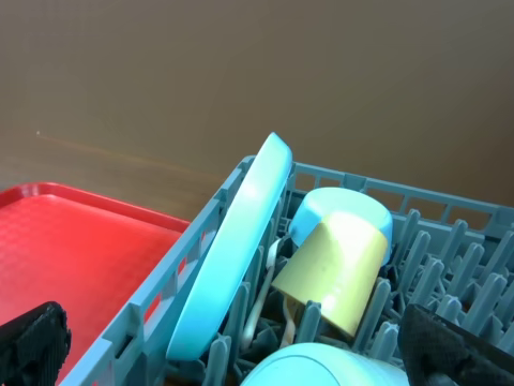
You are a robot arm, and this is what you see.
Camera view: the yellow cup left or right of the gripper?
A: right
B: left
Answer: A
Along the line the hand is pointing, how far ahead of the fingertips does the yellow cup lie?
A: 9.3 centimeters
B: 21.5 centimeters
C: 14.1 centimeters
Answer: C
